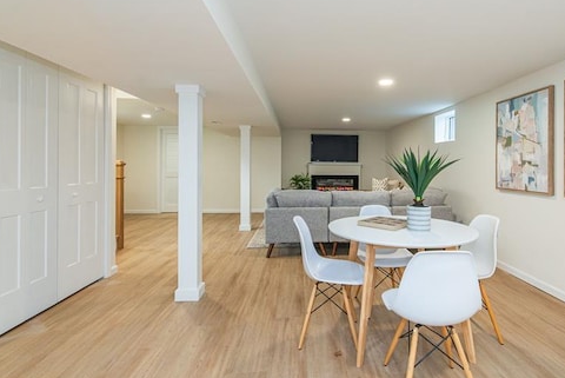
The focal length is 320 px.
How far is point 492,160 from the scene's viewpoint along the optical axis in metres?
3.59

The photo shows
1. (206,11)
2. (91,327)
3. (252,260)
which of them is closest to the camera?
(206,11)

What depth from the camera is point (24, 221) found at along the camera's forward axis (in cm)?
261

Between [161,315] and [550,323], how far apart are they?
120 inches

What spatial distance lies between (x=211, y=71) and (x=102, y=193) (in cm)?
189

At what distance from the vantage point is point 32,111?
2636 millimetres

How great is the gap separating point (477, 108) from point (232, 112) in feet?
10.9

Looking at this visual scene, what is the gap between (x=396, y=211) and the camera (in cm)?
400

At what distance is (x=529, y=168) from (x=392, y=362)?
244 centimetres

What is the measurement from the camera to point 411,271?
4.65 ft

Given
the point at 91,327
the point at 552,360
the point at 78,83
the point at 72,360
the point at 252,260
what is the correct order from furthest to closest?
1. the point at 252,260
2. the point at 78,83
3. the point at 91,327
4. the point at 72,360
5. the point at 552,360

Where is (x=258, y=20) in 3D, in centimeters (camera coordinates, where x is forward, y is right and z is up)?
(206, -15, 112)

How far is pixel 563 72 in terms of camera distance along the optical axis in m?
2.51

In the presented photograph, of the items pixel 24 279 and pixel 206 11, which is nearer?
pixel 206 11

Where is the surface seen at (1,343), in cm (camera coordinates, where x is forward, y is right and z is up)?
(240, -184, -101)

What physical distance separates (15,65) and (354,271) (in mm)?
2822

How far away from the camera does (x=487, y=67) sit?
2.78 meters

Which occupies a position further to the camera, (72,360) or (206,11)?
(72,360)

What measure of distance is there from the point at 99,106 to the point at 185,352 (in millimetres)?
2566

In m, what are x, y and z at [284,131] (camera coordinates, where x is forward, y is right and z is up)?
(8.15, 0.09, 1.51)

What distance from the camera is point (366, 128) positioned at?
25.1 ft

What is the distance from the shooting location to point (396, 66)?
9.45 feet

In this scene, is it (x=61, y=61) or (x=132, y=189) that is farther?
(x=132, y=189)
